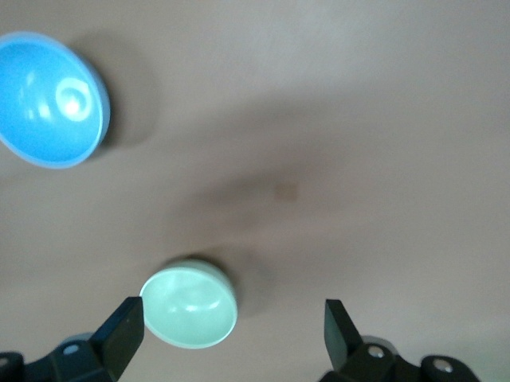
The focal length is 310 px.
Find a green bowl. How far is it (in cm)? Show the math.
Pixel: (190, 307)
Opposite edges: (182, 261), (196, 348)
Span in pixels = sqrt((196 - 182)^2 + (348 - 261)^2) = 88 px
Physical span: about 12.4 cm
Depth = focal length * physical span / span in pixels = 310 * 12.4 / 88 = 43.7 cm
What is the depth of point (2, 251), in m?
0.462
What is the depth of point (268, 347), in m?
0.497
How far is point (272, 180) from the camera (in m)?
0.395
